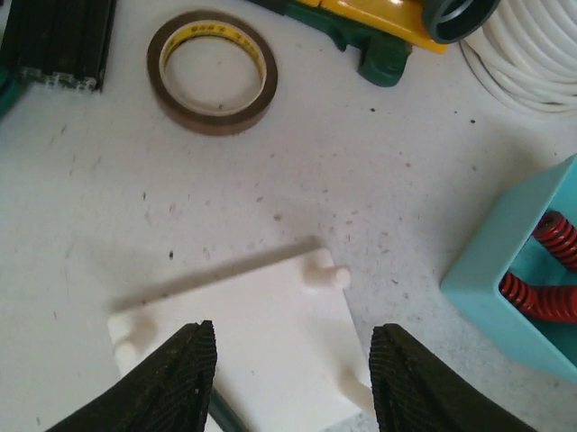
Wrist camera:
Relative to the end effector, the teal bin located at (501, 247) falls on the right.
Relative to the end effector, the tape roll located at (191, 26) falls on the left.
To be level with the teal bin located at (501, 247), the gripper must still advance 15.2 centimetres.
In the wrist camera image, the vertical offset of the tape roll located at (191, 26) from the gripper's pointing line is 9.1 centimetres up.
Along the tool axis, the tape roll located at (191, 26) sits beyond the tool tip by 23.8 centimetres.
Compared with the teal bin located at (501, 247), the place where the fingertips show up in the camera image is lower.
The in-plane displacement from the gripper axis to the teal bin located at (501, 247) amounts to 14.9 centimetres right and 5.6 centimetres down.
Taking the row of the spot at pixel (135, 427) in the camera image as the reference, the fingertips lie above it.
